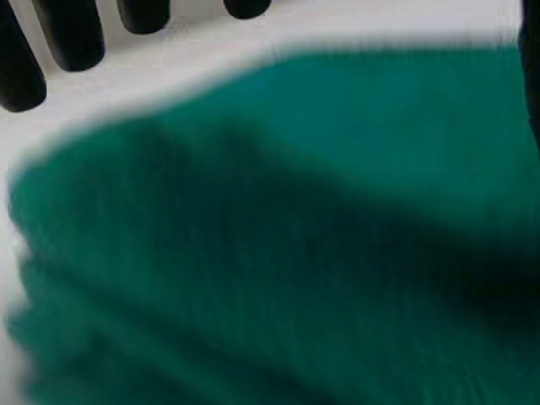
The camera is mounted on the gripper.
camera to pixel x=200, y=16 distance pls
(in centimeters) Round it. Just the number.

69

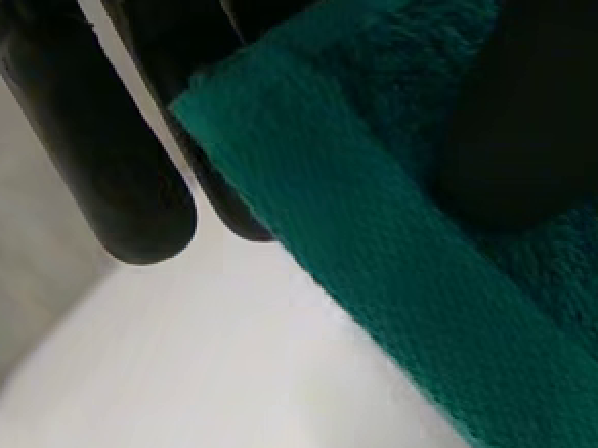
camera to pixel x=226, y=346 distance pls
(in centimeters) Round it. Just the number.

44

